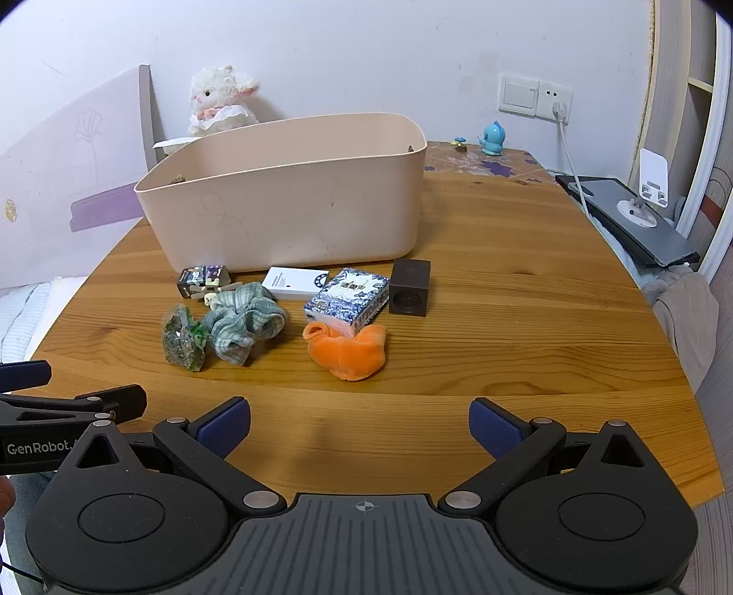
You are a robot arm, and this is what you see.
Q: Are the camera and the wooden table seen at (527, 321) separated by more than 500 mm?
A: No.
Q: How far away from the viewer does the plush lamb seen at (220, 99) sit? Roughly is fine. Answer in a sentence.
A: Seen from the camera, the plush lamb seen at (220, 99) lies at a depth of 504 mm.
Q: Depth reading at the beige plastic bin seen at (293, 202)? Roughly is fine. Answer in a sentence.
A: The distance from the camera to the beige plastic bin seen at (293, 202) is 267 mm.
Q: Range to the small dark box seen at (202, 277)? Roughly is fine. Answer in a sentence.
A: The picture puts the small dark box seen at (202, 277) at a depth of 302 mm.
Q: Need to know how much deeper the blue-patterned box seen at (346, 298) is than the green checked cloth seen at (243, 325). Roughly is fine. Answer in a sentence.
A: Along the optical axis, the blue-patterned box seen at (346, 298) is offset behind the green checked cloth seen at (243, 325) by 40 mm.
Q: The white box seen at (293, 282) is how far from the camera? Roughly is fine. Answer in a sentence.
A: The white box seen at (293, 282) appears at a camera distance of 302 mm.
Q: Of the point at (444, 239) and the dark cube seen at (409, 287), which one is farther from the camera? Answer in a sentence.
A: Looking at the dark cube seen at (409, 287) and the point at (444, 239), the one further back is the point at (444, 239).
